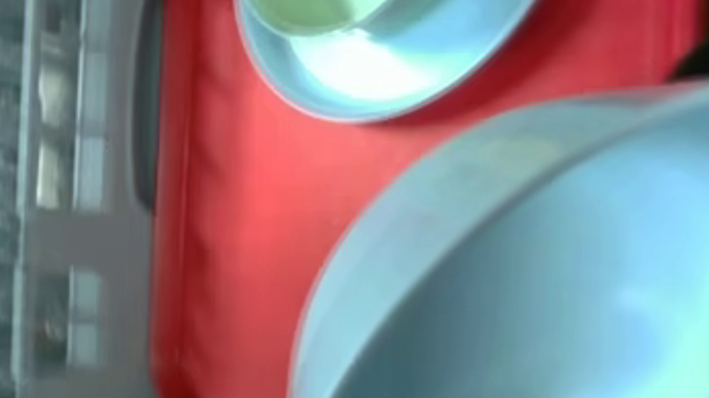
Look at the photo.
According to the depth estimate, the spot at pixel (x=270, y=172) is 37 cm from the camera.
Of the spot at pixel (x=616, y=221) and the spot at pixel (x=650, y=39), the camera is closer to the spot at pixel (x=616, y=221).
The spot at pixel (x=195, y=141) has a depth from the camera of 42 cm.
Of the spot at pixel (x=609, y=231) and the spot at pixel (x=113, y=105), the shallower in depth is the spot at pixel (x=609, y=231).
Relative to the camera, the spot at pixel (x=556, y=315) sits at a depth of 14 cm.
